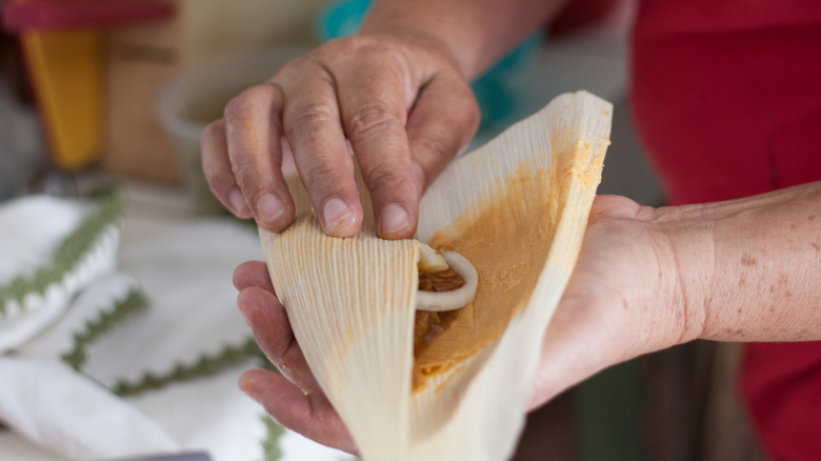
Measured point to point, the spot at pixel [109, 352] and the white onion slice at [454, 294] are 0.229 m apart.
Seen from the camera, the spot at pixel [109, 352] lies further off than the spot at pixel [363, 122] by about 0.085 m.
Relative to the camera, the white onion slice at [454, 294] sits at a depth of 0.401 m.
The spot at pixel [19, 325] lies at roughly 0.502 m from the camera.
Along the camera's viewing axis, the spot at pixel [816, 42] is 0.478 m out.
